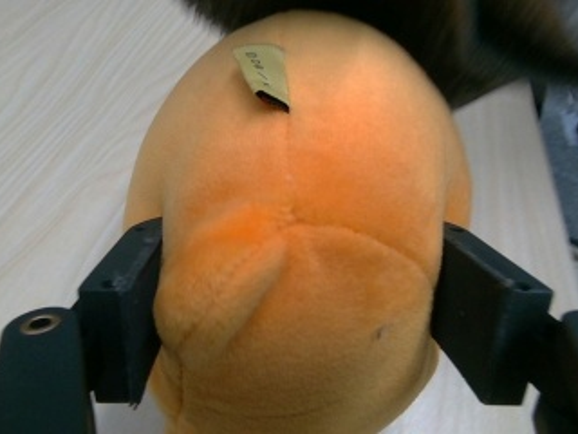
What distance separates the small tan tag near (264, 75) from the camera? Answer in a sentence.
The camera is separated from the small tan tag near (264, 75) by 6.9 centimeters.
distance camera the surface at (559, 243)
Answer in a sentence.
The estimated depth of the surface at (559, 243) from the camera is 20.4 centimeters.
From this vantage point, how far off is the surface at (365, 109)? Answer in a sentence.
The distance from the camera to the surface at (365, 109) comes out to 6.9 centimeters.
What's the camera depth reading for the orange plush toy near (300, 225)? Answer in a sentence.
Relative to the camera, the orange plush toy near (300, 225) sits at a depth of 6.5 centimeters.
Checking: how far is the surface at (223, 143) from my camera right now? Answer in a sentence.
The estimated depth of the surface at (223, 143) from the camera is 6.8 centimeters.
Quick one: depth of the surface at (508, 349)? Answer in a sentence.
Looking through the camera, the surface at (508, 349) is about 7.1 centimeters away.
